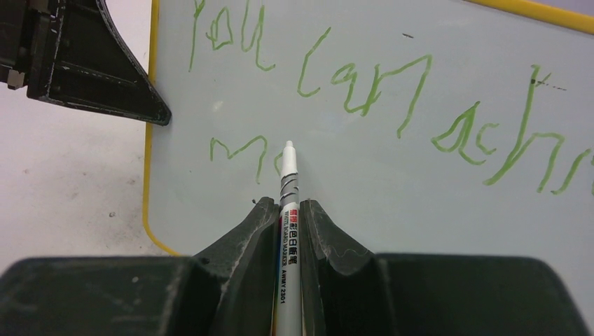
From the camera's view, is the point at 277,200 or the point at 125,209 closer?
the point at 277,200

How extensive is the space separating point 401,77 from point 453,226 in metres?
0.094

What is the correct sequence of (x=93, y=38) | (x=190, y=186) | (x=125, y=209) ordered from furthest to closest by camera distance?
(x=125, y=209) → (x=190, y=186) → (x=93, y=38)

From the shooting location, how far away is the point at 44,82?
18.3 centimetres

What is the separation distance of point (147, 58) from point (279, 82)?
42.7 cm

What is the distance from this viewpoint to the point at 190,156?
25.0 cm

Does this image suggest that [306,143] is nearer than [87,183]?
Yes

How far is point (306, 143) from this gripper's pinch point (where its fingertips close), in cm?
6.4

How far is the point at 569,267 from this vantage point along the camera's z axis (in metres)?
0.163

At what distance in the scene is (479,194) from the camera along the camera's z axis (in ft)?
0.555

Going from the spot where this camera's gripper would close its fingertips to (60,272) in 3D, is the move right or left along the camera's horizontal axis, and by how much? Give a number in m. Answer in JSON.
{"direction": "left", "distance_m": 0.021}

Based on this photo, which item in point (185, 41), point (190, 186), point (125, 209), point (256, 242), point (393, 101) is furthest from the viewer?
point (125, 209)

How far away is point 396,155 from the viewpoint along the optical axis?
180mm

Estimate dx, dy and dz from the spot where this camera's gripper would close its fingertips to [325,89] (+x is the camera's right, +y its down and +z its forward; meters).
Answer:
(0.022, -0.066, 0.037)

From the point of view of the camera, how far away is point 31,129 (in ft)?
1.365

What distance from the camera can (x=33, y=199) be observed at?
35.2 cm

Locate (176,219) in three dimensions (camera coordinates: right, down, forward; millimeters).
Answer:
(-111, 48, 283)

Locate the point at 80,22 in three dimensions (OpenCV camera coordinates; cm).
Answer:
(-13.2, -9.0, 18.5)

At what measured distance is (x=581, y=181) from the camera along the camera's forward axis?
0.148m

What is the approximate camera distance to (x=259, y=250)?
82 mm

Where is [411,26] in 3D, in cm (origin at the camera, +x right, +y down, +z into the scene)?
(6.1, -7.4, 15.7)

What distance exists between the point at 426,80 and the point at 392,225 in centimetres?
9.1

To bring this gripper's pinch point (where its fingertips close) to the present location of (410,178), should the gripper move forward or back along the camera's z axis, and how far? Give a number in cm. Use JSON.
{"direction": "forward", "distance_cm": 3.2}

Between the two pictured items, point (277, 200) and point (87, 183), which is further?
point (87, 183)

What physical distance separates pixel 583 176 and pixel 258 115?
7.21 inches

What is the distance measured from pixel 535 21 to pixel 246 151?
0.178m

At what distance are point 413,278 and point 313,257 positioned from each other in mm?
51
